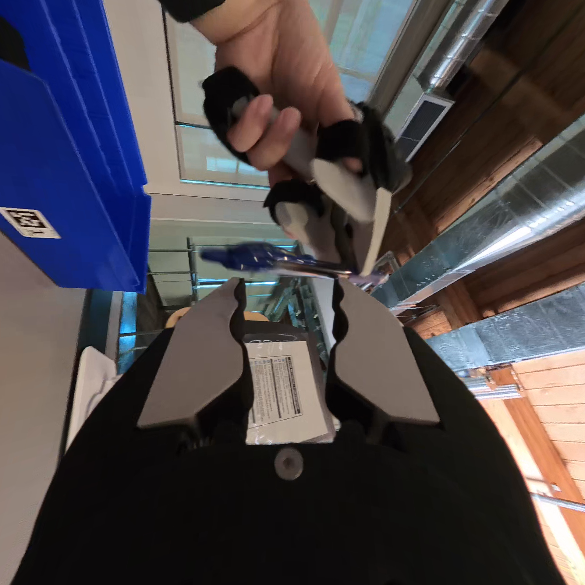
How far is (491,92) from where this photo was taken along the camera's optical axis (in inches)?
85.67

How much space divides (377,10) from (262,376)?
10.432 feet

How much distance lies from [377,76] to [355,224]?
3404 millimetres

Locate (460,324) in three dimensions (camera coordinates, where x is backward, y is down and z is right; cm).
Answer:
(-227.6, 29.8, 155.5)

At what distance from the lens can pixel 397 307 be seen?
2548 millimetres

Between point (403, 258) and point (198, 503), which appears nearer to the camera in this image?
point (198, 503)

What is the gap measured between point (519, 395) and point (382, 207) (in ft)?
7.937

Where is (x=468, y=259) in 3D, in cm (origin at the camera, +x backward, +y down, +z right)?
(-178.0, -24.2, 127.8)

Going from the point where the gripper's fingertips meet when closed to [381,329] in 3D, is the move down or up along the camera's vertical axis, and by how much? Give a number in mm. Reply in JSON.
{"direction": "down", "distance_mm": 21}

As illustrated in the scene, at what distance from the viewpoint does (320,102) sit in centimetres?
16.0

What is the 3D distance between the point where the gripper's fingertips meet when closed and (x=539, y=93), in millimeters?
2808

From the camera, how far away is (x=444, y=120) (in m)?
2.605

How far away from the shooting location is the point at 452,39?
69.78 inches

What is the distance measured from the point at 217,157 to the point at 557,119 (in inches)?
120.40

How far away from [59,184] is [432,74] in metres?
2.706

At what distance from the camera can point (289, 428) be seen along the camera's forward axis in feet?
1.603

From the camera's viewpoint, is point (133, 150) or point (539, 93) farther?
point (539, 93)

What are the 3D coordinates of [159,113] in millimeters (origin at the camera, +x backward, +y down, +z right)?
(-2413, -1763, -1311)

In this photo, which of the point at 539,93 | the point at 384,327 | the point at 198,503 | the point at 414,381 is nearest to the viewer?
the point at 198,503

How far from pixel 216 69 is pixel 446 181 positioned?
316.7 centimetres

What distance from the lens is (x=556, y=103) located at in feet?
5.948

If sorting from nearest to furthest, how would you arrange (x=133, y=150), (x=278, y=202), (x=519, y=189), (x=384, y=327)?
(x=384, y=327), (x=278, y=202), (x=133, y=150), (x=519, y=189)

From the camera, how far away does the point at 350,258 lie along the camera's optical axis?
0.170m

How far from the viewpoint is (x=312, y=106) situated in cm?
16.5

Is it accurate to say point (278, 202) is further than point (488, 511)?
Yes

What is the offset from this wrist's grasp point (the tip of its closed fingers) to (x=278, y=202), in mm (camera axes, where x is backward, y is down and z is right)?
(-33, -59, -9)

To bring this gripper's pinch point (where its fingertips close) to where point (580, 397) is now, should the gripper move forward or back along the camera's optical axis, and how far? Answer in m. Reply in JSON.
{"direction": "forward", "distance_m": 1.649}
